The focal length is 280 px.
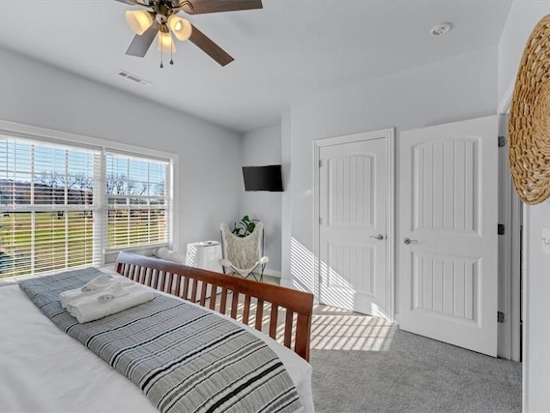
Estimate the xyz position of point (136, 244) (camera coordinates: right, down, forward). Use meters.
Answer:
(-1.82, 0.50, 3.71)

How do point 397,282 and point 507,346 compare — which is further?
point 397,282

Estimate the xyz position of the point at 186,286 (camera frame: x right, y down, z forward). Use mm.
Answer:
(-593, 537, 1876)

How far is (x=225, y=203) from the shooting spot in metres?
4.96

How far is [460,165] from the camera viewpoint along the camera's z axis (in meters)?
2.42

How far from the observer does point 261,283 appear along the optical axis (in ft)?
4.74

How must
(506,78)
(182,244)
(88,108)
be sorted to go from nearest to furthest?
(506,78) → (88,108) → (182,244)

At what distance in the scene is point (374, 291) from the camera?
307 cm

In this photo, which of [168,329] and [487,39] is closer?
[168,329]

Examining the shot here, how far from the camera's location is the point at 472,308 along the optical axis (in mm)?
2357

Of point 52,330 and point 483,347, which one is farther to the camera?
point 483,347

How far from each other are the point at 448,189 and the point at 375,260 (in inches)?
41.5

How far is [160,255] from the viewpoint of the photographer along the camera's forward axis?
3.61 metres

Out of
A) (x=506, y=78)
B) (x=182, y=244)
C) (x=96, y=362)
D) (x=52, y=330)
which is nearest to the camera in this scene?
(x=96, y=362)

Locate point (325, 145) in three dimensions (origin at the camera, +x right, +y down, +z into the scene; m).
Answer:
(0.63, -0.76, 3.46)

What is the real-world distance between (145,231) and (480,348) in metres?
3.90

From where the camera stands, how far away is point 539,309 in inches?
49.8

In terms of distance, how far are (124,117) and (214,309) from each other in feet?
9.64

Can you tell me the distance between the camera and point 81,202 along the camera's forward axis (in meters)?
3.21

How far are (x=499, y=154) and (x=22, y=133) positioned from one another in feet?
14.1

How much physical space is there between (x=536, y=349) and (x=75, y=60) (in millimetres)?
4082

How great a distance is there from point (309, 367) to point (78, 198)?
3203 millimetres

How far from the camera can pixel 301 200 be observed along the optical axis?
376cm
